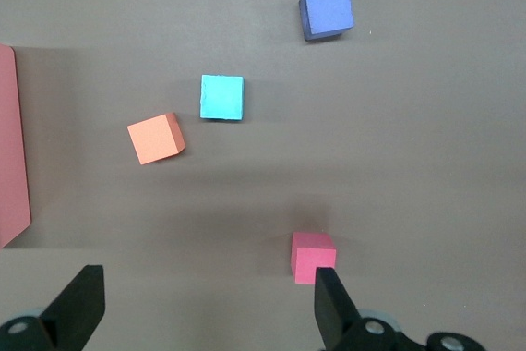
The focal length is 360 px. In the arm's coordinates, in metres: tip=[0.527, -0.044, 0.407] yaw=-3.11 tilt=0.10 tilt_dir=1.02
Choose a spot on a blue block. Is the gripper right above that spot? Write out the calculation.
Blue block: pixel (326, 6)
Where the gripper would land: (241, 135)
Error right in the picture ≈ 0.119 m
Error up in the picture ≈ 0.182 m
Picture right, in the arm's axes = (cos(yaw), sin(yaw)) = (cos(-3.11), sin(-3.11)) = (-1.000, -0.032)
Picture up, in the arm's axes = (-sin(yaw), cos(yaw)) = (0.032, -1.000)
Move = error right * picture right + error up * picture up = 0.119 * (-1.000, -0.032) + 0.182 * (0.032, -1.000) = (-0.113, -0.186) m
Target = tip + move = (0.527, -0.044) + (-0.113, -0.186) = (0.414, -0.230) m
Length of the move = sqrt((-0.113)^2 + (-0.186)^2) = 0.218 m
Lined up (within 0.02 m)? 0.218 >= 0.02, so no
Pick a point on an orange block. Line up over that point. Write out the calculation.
Orange block: pixel (158, 139)
Where the gripper would land: (241, 135)
Error right in the picture ≈ -0.118 m
Error up in the picture ≈ 0.003 m
Picture right, in the arm's axes = (cos(yaw), sin(yaw)) = (cos(-3.11), sin(-3.11)) = (-1.000, -0.032)
Picture up, in the arm's axes = (-sin(yaw), cos(yaw)) = (0.032, -1.000)
Move = error right * picture right + error up * picture up = -0.118 * (-1.000, -0.032) + 0.003 * (0.032, -1.000) = (0.118, 0.001) m
Target = tip + move = (0.527, -0.044) + (0.118, 0.001) = (0.645, -0.043) m
Length of the move = sqrt(0.118^2 + 0.001^2) = 0.118 m
Already lined up (within 0.02 m)? 0.118 >= 0.02, so no
